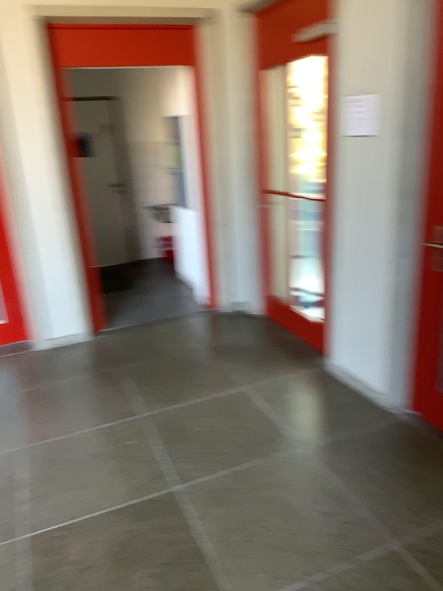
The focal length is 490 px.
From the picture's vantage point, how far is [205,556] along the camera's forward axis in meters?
1.90

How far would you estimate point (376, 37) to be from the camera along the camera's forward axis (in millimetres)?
2309

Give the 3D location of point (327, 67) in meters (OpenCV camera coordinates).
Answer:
(0.57, -1.19, 2.62)

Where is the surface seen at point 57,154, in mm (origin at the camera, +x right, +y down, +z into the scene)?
(-1238, -1021, 3721)

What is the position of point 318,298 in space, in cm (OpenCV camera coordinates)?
(63, 6, 314)

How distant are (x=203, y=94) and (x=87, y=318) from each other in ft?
6.83

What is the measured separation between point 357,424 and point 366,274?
814 mm

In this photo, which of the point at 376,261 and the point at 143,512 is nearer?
the point at 143,512

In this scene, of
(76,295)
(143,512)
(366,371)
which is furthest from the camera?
(76,295)

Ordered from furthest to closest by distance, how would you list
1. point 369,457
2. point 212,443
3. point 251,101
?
point 251,101, point 212,443, point 369,457

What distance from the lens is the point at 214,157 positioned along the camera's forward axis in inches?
162

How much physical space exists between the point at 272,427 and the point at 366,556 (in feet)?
2.99

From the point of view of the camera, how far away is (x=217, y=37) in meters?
3.79

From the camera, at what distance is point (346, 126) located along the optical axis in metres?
2.57

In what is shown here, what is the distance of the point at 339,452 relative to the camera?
7.99 feet

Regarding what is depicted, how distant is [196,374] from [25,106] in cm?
226

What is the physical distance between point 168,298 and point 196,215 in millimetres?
984

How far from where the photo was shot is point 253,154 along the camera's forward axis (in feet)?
12.2

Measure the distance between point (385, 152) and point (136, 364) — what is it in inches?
85.6

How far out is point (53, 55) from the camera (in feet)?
11.7

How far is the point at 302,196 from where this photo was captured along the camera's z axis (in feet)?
10.4

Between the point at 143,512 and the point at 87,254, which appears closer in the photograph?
the point at 143,512

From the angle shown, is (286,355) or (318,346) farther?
(286,355)
